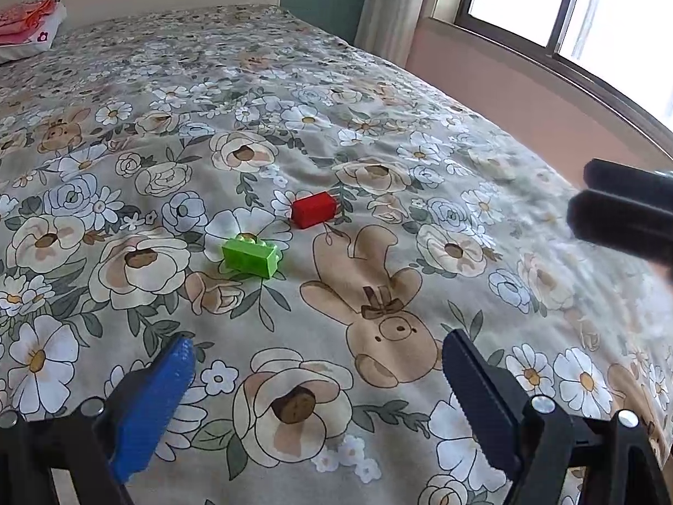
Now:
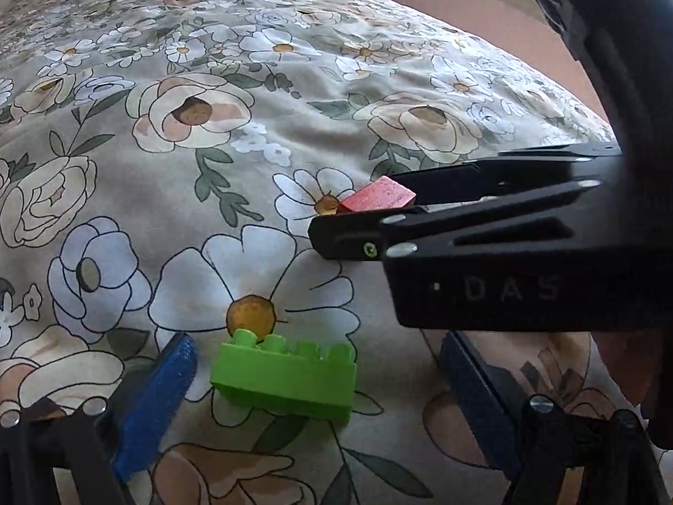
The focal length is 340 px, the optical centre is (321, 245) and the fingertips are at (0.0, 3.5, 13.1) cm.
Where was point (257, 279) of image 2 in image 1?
[253, 227]
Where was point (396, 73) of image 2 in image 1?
[374, 143]
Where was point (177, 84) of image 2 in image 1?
[238, 137]
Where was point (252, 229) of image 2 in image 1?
[257, 209]
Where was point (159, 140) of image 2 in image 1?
[224, 164]
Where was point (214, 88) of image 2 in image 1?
[258, 142]
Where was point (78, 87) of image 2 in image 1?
[181, 125]
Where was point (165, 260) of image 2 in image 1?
[216, 211]
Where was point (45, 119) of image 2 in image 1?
[161, 139]
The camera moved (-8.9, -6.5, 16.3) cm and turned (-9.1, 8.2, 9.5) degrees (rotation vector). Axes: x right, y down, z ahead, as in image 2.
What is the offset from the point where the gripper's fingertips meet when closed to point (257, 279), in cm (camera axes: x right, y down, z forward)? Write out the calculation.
Match in image 1: (253, 227)
Lens distortion: small
Without the rotation = (253, 227) rotated by (9.1, -8.2, -9.5) degrees = (192, 187)
Parallax in y = 187 - 279 = -92 px
Pixels from centre = 187 - 245 = -58 px
Depth = (focal length * move down - pixels from centre * move ahead) / parallax = (340 * (-6.5) - (-58) * 16.3) / (-92) = (-2210 - (-945.4)) / (-92) = -1264.6 / (-92) = 13.7 cm
Right of the camera = (x - centre x) * depth / focal length = (257 - 321) * 13.7 / 340 = -2.6 cm
Down from the camera = (y - centre y) * depth / focal length = (279 - 245) * 13.7 / 340 = 1.4 cm
Offset = (right, down, depth) - fingertips = (-2.6, 1.4, 13.7) - (0.0, 3.5, 13.1) = (-2.6, -2.1, 0.6) cm
Is that point where the fingertips would close? no
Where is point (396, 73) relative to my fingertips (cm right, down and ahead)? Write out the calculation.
Match in image 1: (374, 143)
Lens distortion: too large to triangulate
Depth: about 28.1 cm
Right of the camera: about 6.9 cm
Down from the camera: about -15.9 cm
Offset = (right, down, depth) - fingertips = (6.9, -15.9, 28.1) - (0.0, 3.5, 13.1) = (6.9, -19.4, 15.0) cm
Is that point where the fingertips would close? no
